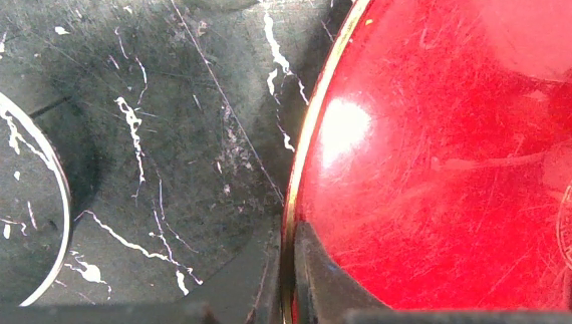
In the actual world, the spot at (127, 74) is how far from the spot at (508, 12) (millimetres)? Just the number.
120
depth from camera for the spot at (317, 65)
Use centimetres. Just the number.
13.6
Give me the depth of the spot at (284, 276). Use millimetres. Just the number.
132
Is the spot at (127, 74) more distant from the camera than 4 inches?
yep
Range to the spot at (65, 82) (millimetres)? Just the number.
125
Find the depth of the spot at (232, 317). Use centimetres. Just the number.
7.0
